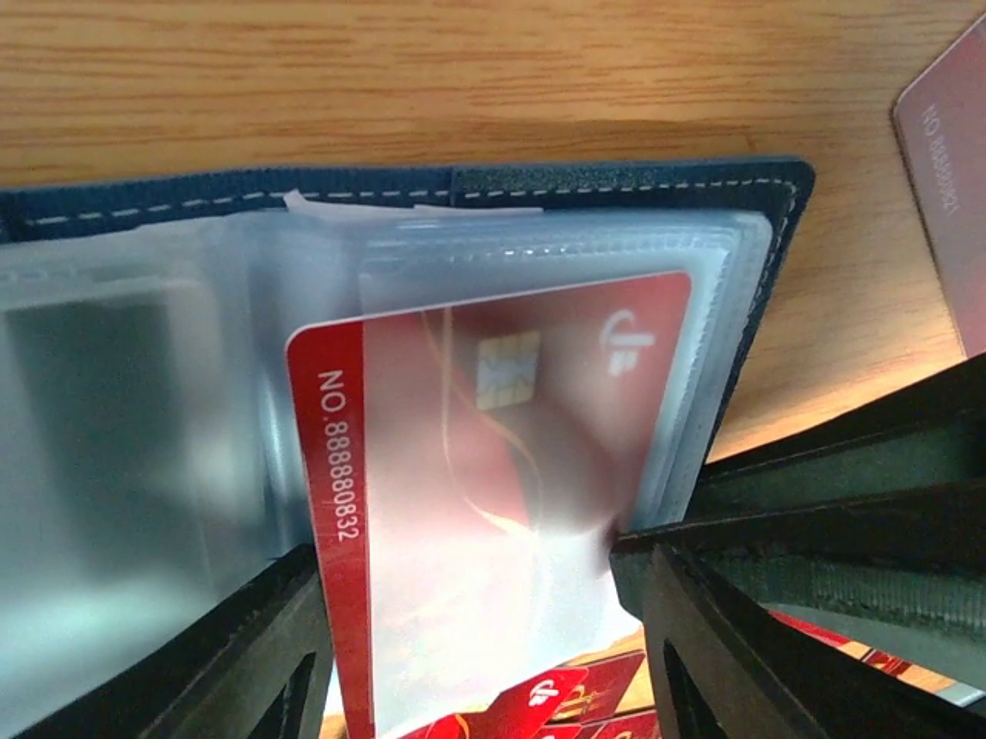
The TCP must translate sideways to align with the red VIP card at column 478, row 434, by 0.2 centimetres left.
The red VIP card at column 478, row 434 lies at roughly 8.2 centimetres from the camera.
The vertical component of the red VIP card at column 478, row 434's offset from the gripper axis, in the wrist image, is 2.8 centimetres up.
